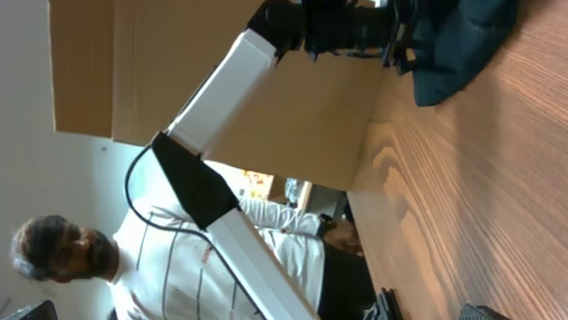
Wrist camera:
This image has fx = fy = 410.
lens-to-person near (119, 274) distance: 123.5 cm
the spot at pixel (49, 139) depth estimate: 282.1 cm
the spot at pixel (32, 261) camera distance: 111.0 cm
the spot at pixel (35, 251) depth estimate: 110.8 cm
